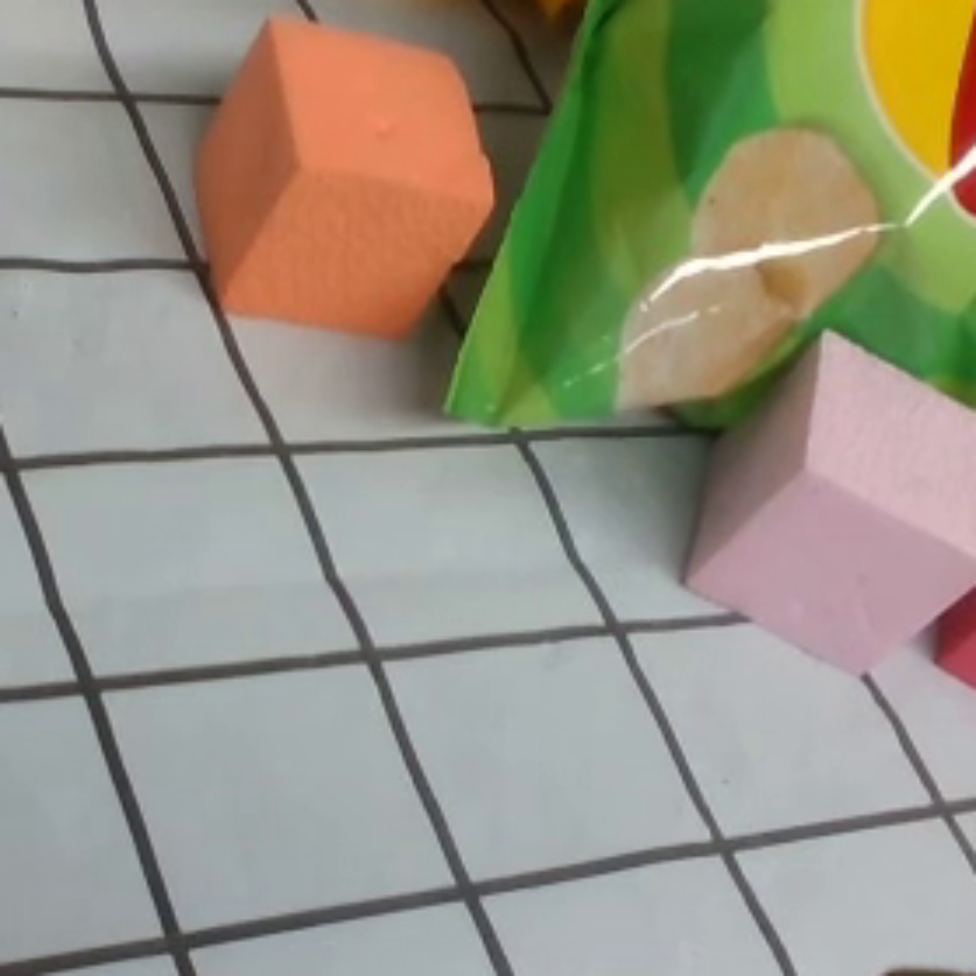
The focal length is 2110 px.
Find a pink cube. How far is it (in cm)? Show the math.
Pixel: (841, 505)
Endpoints: (780, 636), (922, 383)
Size in pixels = sqrt((922 - 780)**2 + (636 - 383)**2) = 290 px
Physical size ~ 5.0 cm
Depth = focal length * physical size / size in pixels = 2110 * 5.0 / 290 = 36.4 cm
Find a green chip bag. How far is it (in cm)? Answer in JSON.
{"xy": [939, 113], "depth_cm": 34.5}
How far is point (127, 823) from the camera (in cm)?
29.5
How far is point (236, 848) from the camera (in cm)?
30.0
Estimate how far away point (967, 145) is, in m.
0.35
